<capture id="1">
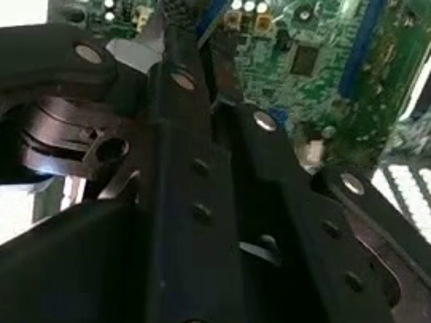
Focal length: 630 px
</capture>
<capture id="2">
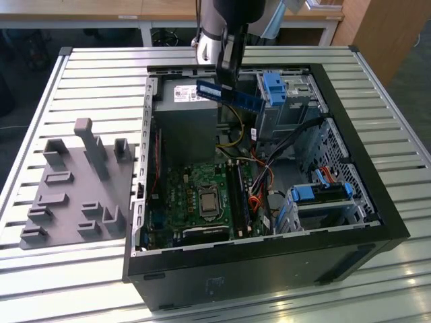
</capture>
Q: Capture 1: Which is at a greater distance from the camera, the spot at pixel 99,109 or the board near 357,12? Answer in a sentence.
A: I'd go with the board near 357,12.
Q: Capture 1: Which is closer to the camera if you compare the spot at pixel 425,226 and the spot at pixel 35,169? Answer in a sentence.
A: The closer one is the spot at pixel 35,169.
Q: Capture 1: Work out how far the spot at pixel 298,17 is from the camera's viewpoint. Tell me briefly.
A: About 0.365 m from the camera.
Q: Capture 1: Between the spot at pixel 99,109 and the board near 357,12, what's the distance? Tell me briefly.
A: approx 0.285 m
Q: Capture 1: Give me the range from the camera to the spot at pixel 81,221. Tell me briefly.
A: Looks like 0.083 m.
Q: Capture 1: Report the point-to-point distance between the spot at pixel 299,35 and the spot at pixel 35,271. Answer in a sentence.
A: My estimate is 0.321 m.
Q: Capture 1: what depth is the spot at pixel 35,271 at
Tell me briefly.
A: Roughly 0.072 m.
